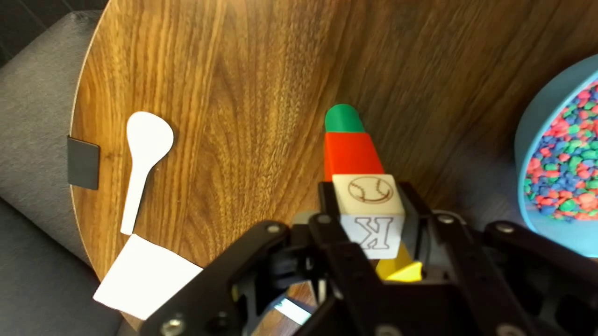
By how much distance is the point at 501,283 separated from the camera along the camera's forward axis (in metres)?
0.087

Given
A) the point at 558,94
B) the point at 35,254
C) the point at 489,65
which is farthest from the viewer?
the point at 35,254

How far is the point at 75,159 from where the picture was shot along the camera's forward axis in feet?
1.009

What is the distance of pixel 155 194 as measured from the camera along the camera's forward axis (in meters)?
0.328

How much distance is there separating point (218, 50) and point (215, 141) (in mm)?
78

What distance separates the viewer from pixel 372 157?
0.649ft

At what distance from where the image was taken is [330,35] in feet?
0.832

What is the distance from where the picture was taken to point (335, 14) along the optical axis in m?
0.246

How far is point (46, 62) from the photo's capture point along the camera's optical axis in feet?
3.026

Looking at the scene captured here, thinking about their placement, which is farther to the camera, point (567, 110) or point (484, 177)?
point (484, 177)

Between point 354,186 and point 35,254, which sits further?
point 35,254

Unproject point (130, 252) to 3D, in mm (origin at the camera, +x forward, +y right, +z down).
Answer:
(366, -182, 88)

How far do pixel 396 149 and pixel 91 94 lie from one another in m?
0.258

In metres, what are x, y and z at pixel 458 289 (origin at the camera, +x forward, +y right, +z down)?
(0.088, 0.040, 0.031)

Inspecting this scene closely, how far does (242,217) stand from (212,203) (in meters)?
0.032

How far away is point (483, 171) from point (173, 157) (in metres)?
0.280

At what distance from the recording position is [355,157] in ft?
0.648

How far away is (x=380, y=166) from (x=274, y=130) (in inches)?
4.99

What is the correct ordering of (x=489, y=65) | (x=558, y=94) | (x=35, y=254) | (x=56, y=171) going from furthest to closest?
(x=35, y=254), (x=56, y=171), (x=489, y=65), (x=558, y=94)

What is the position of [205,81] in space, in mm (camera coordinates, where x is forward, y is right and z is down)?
(272, -76, -70)

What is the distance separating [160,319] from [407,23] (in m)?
0.246

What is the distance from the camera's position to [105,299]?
0.401m

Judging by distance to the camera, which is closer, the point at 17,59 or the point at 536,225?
the point at 536,225
